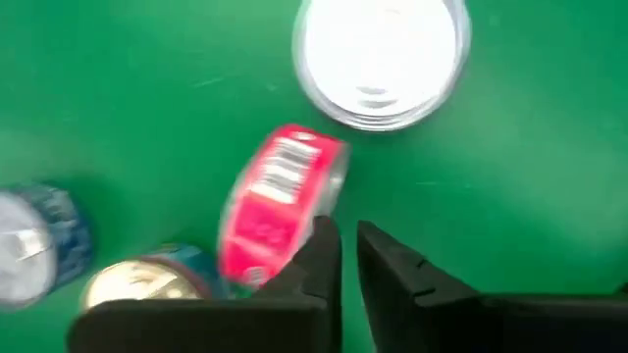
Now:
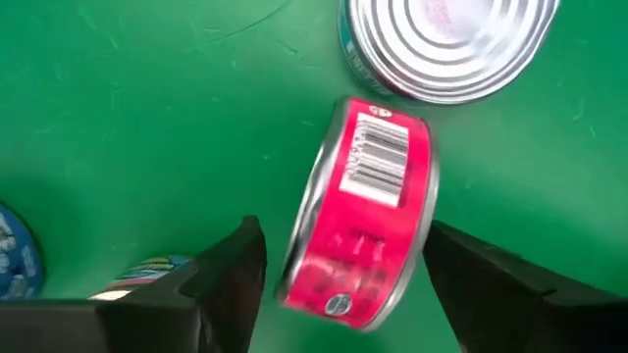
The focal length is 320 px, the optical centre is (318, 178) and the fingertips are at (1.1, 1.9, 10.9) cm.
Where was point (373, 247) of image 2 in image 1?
[275, 232]
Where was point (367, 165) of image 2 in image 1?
[275, 174]
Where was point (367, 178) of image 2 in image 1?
[270, 183]
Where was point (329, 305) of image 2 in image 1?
[250, 273]
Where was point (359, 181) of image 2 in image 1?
[265, 185]
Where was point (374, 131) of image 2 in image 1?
[286, 151]
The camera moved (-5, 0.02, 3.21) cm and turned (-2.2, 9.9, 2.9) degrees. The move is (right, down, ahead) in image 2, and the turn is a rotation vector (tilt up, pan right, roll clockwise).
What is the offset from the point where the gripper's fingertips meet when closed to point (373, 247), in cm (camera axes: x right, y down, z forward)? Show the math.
Match in image 1: (275, 232)
Lens distortion: small
With the camera's turn undone = (275, 232) rotated by (2.2, -9.9, -2.9) degrees = (220, 225)
Shift in x = 220 − 373 = -153 px
Pixels from centre = 220 − 318 = -98 px
Depth = (focal length × move right − pixels from centre × move ahead) ÷ shift = (320 × (-5) − (-98) × 3.21) ÷ (-153) = (-1600 − (-314.58)) ÷ (-153) = -1285.42 ÷ (-153) = 8.4 cm
Right of the camera = (x − centre x) × depth ÷ focal length = (373 − 318) × 8.4 ÷ 320 = 1.4 cm
Down from the camera = (y − centre y) × depth ÷ focal length = (247 − 178) × 8.4 ÷ 320 = 1.8 cm
Offset = (right, down, depth) − fingertips = (1.4, 1.8, 8.4) − (1.1, 1.9, 10.9) = (0.3, -0.1, -2.5) cm
Would the fingertips close on that exact spot? yes
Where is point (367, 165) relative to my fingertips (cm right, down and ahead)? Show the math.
Match in image 1: (275, 174)
Lens distortion: small
With the camera's turn undone = (275, 174) rotated by (2.2, -9.9, -2.9) degrees = (216, 165)
Shift in x = 216 − 367 = -151 px
Pixels from centre = 216 − 318 = -102 px
Depth = (focal length × move right − pixels from centre × move ahead) ÷ shift = (320 × (-5) − (-102) × 3.21) ÷ (-151) = (-1600 − (-327.42)) ÷ (-151) = -1272.58 ÷ (-151) = 8.4 cm
Right of the camera = (x − centre x) × depth ÷ focal length = (367 − 318) × 8.4 ÷ 320 = 1.3 cm
Down from the camera = (y − centre y) × depth ÷ focal length = (165 − 178) × 8.4 ÷ 320 = -0.3 cm
Offset = (right, down, depth) − fingertips = (1.3, -0.3, 8.4) − (1.1, 1.9, 10.9) = (0.2, -2.2, -2.5) cm
Would the fingertips close on that exact spot? no
